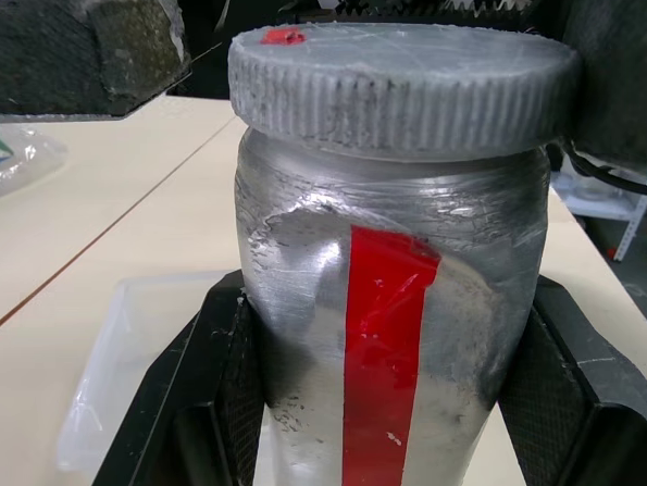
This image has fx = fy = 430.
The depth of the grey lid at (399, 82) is 2.0 inches.
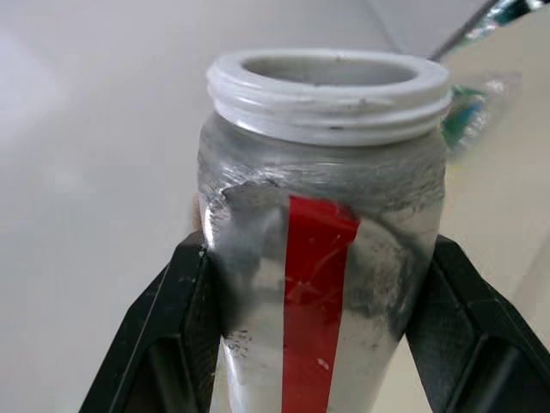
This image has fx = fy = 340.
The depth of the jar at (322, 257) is 2.3 inches.
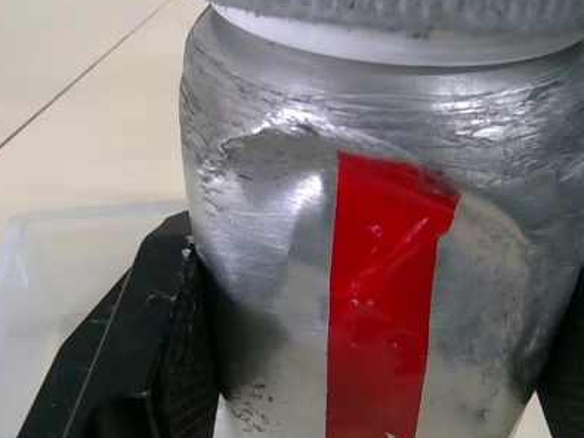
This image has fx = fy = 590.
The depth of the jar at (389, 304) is 2.5 inches.
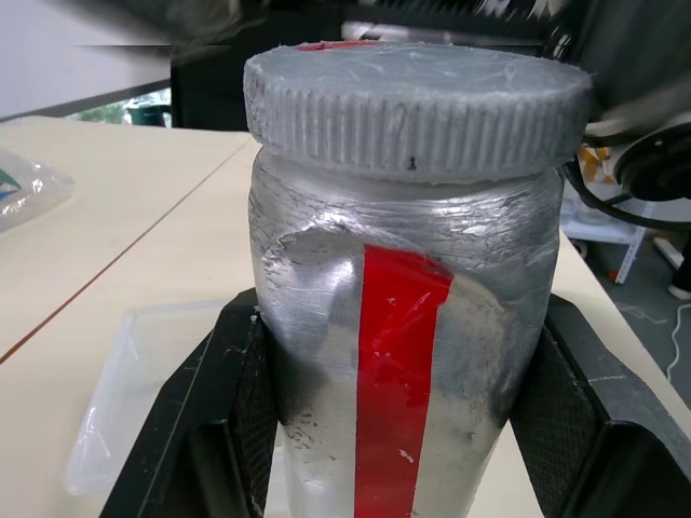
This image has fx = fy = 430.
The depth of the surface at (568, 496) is 2.5 inches.
